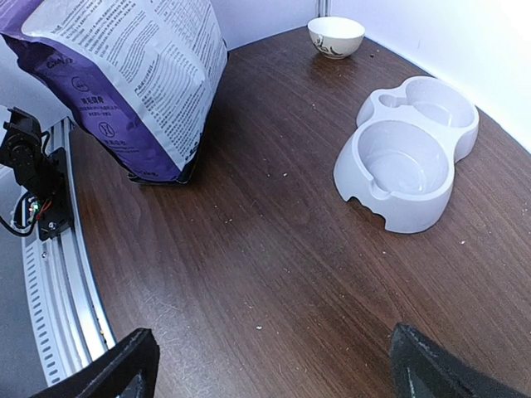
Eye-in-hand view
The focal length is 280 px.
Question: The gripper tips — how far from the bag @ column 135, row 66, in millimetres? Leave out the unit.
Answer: 252

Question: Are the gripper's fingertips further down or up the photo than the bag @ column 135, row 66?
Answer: down

